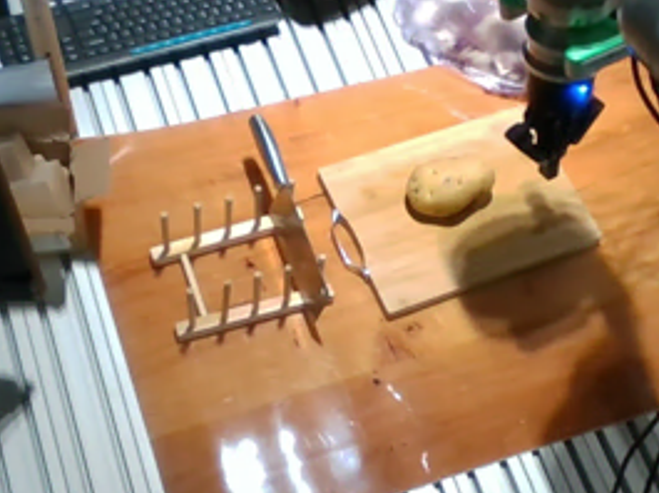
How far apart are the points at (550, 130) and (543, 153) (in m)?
0.038
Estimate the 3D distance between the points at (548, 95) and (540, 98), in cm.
1.2
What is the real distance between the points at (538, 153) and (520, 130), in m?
0.045
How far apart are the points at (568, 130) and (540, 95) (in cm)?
8.0
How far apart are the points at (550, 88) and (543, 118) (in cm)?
5.0
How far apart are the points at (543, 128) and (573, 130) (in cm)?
4.3
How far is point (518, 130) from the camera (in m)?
1.261
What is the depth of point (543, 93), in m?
1.222
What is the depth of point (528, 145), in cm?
127.0
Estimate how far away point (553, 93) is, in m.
1.213
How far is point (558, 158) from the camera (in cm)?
133.3
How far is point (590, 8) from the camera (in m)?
1.109
